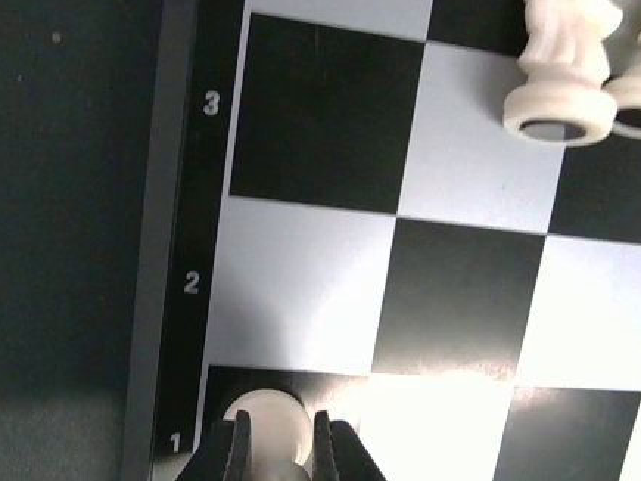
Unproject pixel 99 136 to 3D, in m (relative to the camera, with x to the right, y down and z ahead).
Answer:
(-0.043, -0.020, 0.109)

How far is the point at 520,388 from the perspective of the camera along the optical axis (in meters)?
0.123

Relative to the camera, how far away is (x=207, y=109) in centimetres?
9.8

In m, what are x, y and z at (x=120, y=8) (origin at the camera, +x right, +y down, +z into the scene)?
(-0.037, -0.043, 0.106)

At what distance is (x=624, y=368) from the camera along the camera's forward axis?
127 mm

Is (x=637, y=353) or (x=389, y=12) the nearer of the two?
(x=389, y=12)

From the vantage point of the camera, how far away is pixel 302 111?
0.334 feet

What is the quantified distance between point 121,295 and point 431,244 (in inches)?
2.46

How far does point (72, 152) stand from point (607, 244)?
0.354 ft

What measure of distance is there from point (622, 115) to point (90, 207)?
0.103 m

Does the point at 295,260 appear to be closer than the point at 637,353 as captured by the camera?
Yes

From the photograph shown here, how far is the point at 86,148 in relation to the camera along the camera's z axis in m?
0.109

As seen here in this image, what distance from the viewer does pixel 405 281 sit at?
0.112 meters

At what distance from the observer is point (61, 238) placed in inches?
4.36

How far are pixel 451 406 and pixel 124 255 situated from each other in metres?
0.073

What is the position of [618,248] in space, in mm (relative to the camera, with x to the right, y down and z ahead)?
(60, 2, 121)

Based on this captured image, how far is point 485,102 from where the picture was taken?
0.109m

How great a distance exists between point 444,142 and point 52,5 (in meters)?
0.076

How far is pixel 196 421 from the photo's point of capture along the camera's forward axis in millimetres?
108

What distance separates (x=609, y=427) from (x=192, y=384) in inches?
3.60
